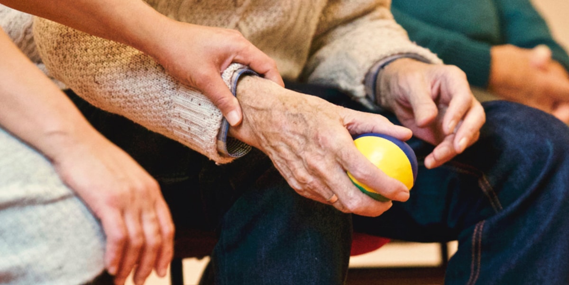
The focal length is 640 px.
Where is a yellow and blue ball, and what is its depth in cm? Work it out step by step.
Pixel: (387, 160)
Edge pixels: (357, 136), (414, 182)
Span in the image = sqrt((414 - 357)^2 + (182 - 136)^2) = 73 px
True span: about 6.5 cm
Depth = focal length * true span / span in the image = 640 * 6.5 / 73 = 57.0 cm
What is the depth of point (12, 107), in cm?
50.4
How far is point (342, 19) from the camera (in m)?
0.820
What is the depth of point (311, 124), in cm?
56.5
